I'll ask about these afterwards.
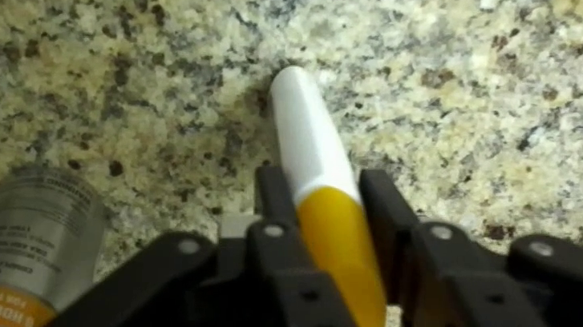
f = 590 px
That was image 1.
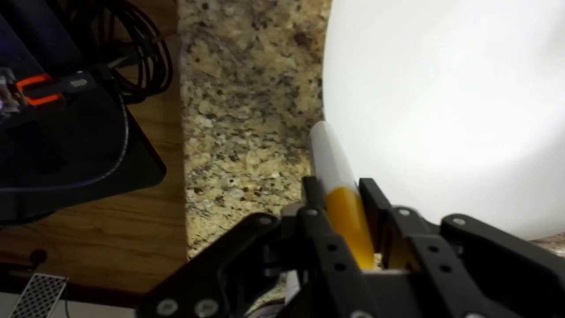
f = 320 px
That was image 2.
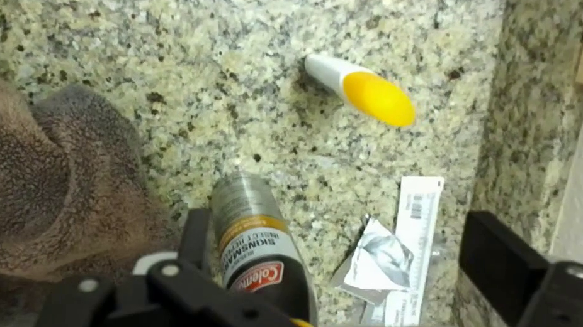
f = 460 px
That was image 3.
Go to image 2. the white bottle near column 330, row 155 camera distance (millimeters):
186
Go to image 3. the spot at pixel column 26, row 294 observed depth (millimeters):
310
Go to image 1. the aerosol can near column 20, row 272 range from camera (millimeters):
179
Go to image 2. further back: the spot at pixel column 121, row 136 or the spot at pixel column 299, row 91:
spot at pixel column 121, row 136
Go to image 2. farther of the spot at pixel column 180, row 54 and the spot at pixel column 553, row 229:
spot at pixel column 553, row 229
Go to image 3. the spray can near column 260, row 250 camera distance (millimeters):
265
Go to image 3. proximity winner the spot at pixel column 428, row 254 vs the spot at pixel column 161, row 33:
spot at pixel column 161, row 33
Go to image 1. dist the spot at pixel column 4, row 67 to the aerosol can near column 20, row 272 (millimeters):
84
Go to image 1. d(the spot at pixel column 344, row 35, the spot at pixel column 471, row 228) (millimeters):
110
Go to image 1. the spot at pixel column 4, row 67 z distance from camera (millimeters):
215
